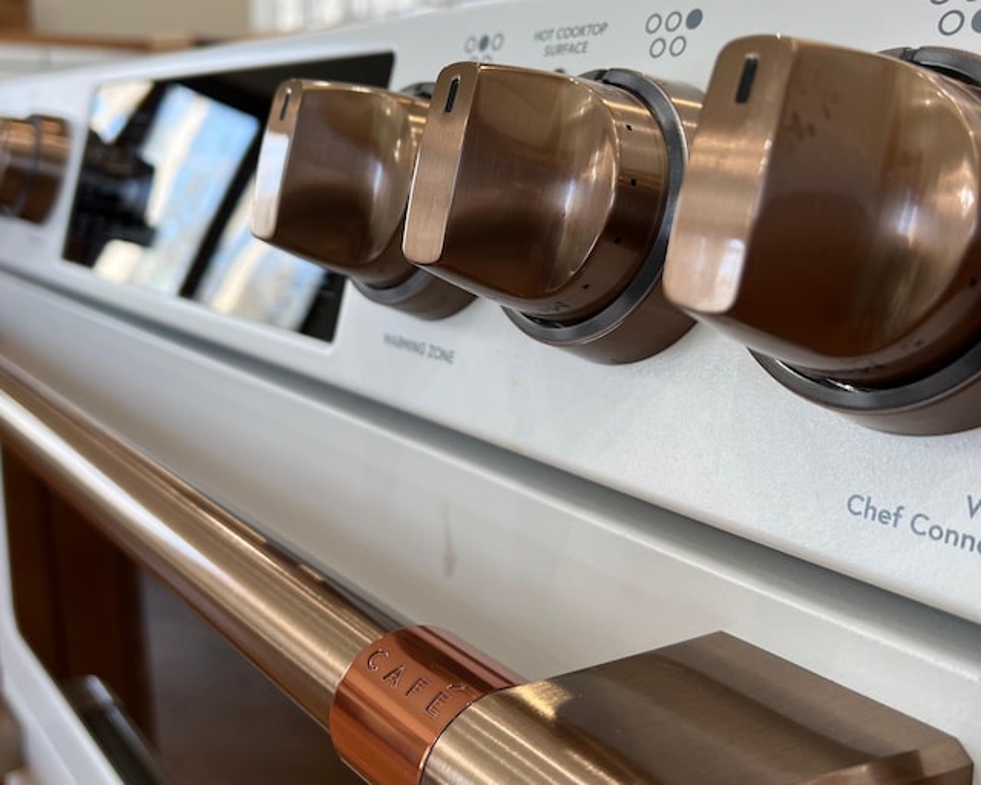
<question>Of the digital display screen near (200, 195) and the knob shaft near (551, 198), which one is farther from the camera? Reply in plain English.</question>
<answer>The digital display screen, by depth.</answer>
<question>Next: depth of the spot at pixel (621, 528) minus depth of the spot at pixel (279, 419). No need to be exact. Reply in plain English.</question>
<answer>Just about -0.08 metres.</answer>
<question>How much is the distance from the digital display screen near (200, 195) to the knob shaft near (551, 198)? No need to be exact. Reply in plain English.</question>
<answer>~0.19 metres</answer>
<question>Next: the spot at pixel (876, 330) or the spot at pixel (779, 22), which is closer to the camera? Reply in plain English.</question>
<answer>Going with the spot at pixel (876, 330).</answer>
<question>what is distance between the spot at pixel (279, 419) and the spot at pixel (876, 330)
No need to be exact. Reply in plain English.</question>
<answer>It comes to 0.18 metres.</answer>
